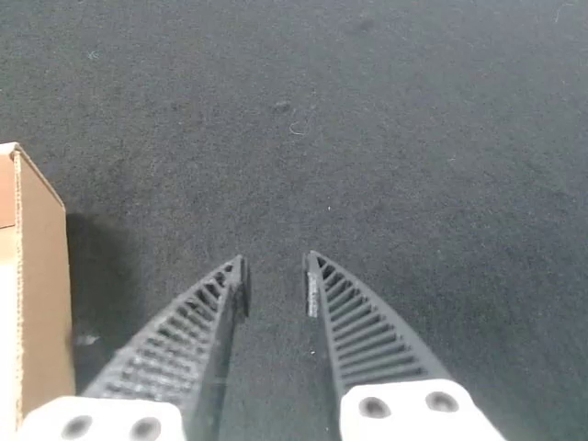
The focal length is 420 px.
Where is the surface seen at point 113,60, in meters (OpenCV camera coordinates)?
(-0.123, -0.110, 0.296)

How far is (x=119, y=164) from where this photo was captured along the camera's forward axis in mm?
244

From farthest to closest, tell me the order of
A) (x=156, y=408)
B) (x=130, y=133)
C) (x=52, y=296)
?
(x=130, y=133), (x=52, y=296), (x=156, y=408)

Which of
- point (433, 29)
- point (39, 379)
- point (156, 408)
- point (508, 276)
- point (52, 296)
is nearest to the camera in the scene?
point (156, 408)

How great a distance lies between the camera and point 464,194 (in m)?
0.24

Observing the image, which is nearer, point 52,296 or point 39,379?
point 39,379

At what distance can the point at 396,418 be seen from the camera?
0.07 m

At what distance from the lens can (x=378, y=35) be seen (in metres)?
0.32

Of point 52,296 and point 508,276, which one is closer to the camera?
point 52,296

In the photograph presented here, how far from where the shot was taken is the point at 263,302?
0.660 ft

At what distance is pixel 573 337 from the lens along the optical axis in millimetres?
195

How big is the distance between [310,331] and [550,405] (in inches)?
4.23

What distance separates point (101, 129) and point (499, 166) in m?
0.24

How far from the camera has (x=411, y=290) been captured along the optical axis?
20.6cm

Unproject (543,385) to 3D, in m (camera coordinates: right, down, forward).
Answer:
(0.112, 0.075, 0.183)

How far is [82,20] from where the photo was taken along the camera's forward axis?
0.32m

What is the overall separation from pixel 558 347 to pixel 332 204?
127 mm

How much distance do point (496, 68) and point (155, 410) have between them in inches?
12.41

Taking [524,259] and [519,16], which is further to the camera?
[519,16]

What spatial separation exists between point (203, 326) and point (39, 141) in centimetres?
20.9

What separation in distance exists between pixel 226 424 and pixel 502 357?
0.411 feet

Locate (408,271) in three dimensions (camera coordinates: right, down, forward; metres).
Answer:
(0.061, 0.028, 0.211)

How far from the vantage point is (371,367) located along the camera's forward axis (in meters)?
0.09
